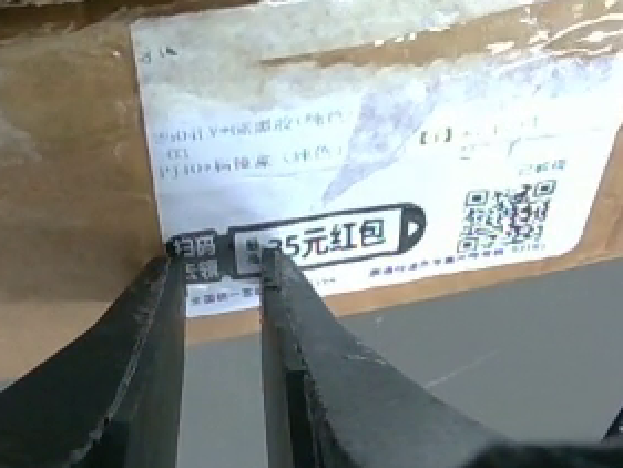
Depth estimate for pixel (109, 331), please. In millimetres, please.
About 105 millimetres.

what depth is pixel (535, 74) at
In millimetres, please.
About 133 millimetres.

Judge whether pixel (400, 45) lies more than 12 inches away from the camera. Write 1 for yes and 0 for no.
0

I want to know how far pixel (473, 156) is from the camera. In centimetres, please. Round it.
About 14 centimetres.

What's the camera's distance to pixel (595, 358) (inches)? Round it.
About 11 inches.

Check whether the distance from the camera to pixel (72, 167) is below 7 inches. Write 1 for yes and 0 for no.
1

